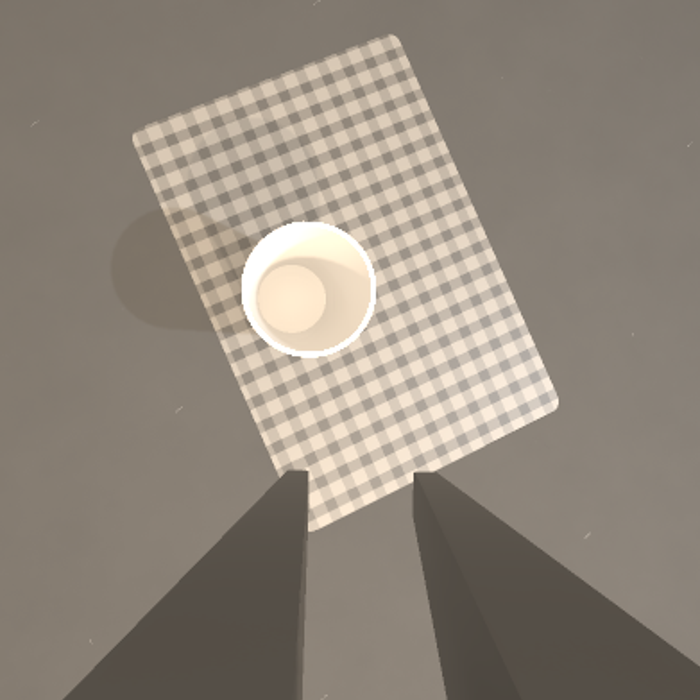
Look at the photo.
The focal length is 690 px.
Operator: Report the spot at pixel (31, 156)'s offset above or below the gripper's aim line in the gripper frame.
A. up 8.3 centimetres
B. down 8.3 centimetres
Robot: A
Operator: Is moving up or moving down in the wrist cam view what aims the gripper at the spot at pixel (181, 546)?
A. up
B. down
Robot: B
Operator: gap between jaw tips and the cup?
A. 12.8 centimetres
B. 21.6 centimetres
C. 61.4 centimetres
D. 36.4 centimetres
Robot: D
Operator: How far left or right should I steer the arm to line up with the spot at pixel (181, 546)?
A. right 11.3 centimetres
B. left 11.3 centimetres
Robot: B
